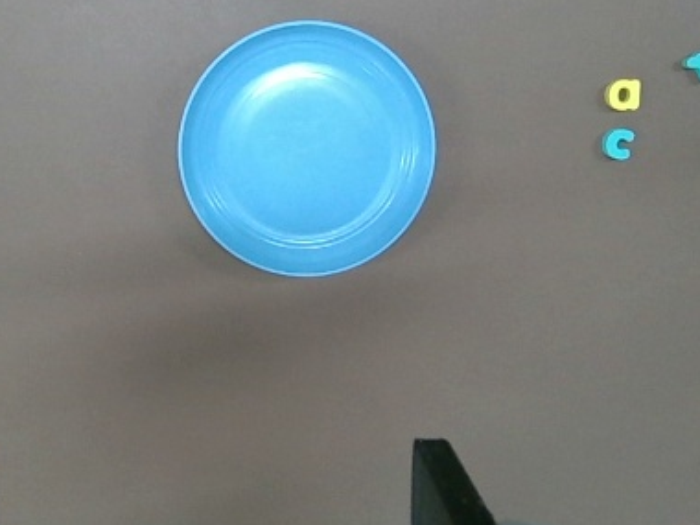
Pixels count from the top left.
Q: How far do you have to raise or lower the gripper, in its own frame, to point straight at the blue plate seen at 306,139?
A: up by 63 mm
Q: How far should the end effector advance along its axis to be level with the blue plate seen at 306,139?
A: about 408 mm
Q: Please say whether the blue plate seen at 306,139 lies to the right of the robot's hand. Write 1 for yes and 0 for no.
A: 1
